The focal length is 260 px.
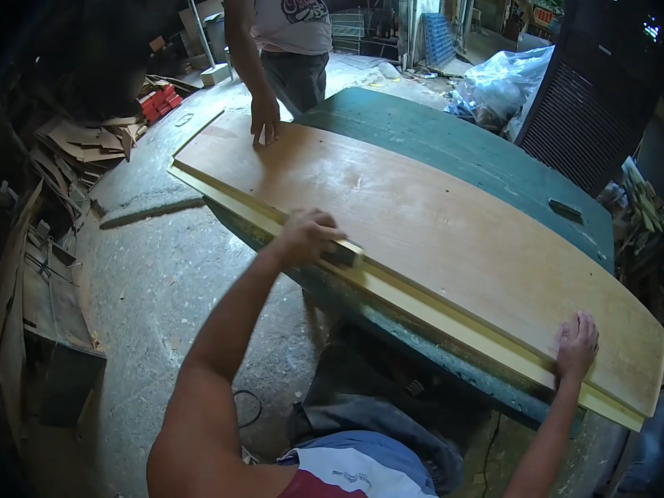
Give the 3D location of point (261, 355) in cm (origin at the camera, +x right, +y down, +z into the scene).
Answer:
(-34.1, 50.0, 109.9)

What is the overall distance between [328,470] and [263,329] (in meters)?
1.006

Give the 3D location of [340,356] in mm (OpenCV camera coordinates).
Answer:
(19, 264, 588)

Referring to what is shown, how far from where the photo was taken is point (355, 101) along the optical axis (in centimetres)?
89.4

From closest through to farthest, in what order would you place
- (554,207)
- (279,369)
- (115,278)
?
(554,207) → (279,369) → (115,278)

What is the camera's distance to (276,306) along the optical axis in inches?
47.31

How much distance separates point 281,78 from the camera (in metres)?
0.851

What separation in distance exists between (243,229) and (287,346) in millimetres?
690

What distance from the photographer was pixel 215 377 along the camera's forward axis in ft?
1.022

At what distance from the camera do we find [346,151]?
0.656 metres

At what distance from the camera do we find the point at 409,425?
385 millimetres

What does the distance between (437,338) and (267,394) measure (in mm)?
899

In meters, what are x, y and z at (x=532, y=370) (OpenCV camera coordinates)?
(0.401, 0.241, 0.349)

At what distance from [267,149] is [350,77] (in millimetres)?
2132

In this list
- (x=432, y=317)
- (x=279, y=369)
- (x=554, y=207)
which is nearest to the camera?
(x=432, y=317)

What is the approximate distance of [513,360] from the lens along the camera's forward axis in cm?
37.1

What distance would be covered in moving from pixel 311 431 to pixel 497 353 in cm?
40.9

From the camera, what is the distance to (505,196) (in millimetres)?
576

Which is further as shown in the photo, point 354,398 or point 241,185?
point 241,185

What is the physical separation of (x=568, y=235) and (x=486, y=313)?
38.8 cm

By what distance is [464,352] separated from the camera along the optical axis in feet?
1.358

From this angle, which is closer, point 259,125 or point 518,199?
point 518,199

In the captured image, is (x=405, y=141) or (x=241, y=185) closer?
(x=241, y=185)
